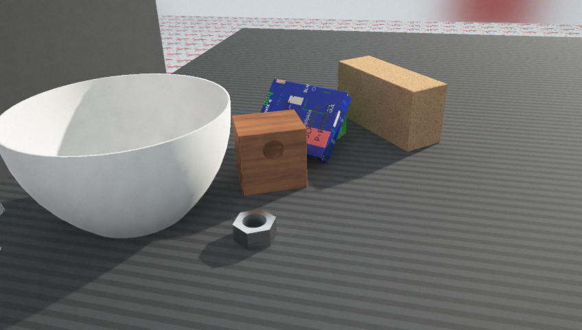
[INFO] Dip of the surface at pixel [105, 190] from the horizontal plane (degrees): 77
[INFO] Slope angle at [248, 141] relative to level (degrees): 90
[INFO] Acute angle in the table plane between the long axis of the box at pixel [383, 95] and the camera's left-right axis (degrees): 62
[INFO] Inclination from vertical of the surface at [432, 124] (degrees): 0
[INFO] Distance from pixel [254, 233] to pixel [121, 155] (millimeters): 121
